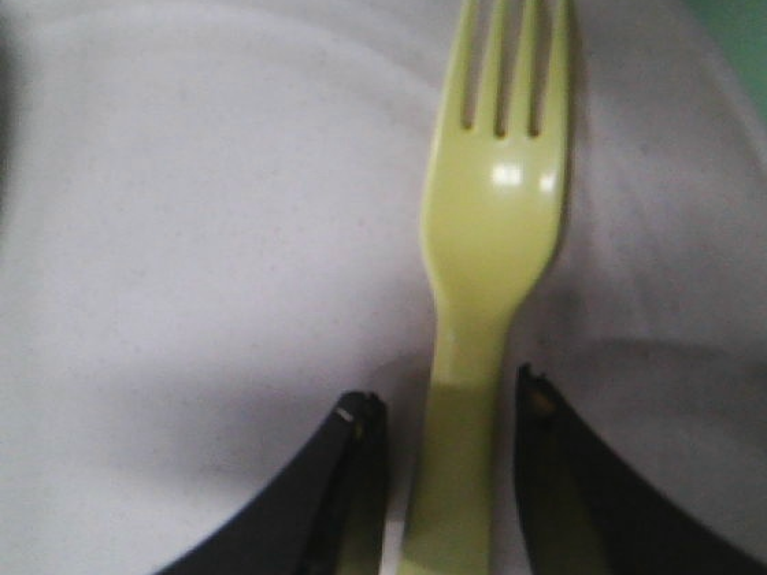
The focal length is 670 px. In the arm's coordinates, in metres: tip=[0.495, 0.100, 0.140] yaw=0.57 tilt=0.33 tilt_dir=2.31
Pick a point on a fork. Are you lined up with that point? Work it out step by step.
Fork: pixel (495, 192)
Going straight down, the gripper lands at: (451, 433)
Offset right in the picture ≈ 0.009 m
Offset up in the picture ≈ 0.043 m
Picture right, in the arm's axes = (cos(yaw), sin(yaw)) = (cos(0.57), sin(0.57)) = (0.842, 0.540)
Picture up, in the arm's axes = (-sin(yaw), cos(yaw)) = (-0.540, 0.842)
Move = offset right · picture right + offset up · picture up = 0.009 · (0.842, 0.540) + 0.043 · (-0.540, 0.842) = (-0.016, 0.041) m
New position = tip + move = (0.495, 0.100) + (-0.016, 0.041) = (0.479, 0.141) m
Length of the move = √((-0.016)² + 0.041²) = 0.044 m
Lined up (within 0.02 m)? 0.044 ≥ 0.02, so no
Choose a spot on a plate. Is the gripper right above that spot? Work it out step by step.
Plate: pixel (221, 107)
Going straight down, the gripper lands at: (451, 433)
Offset right in the picture ≈ -0.041 m
Offset up in the picture ≈ 0.060 m
Picture right, in the arm's axes = (cos(yaw), sin(yaw)) = (cos(0.57), sin(0.57)) = (0.842, 0.540)
Picture up, in the arm's axes = (-sin(yaw), cos(yaw)) = (-0.540, 0.842)
Move = offset right · picture right + offset up · picture up = -0.041 · (0.842, 0.540) + 0.060 · (-0.540, 0.842) = (-0.067, 0.028) m
New position = tip + move = (0.495, 0.100) + (-0.067, 0.028) = (0.428, 0.128) m
Length of the move = √((-0.067)² + 0.028²) = 0.073 m
Lined up (within 0.02 m)? 0.073 ≥ 0.02, so no
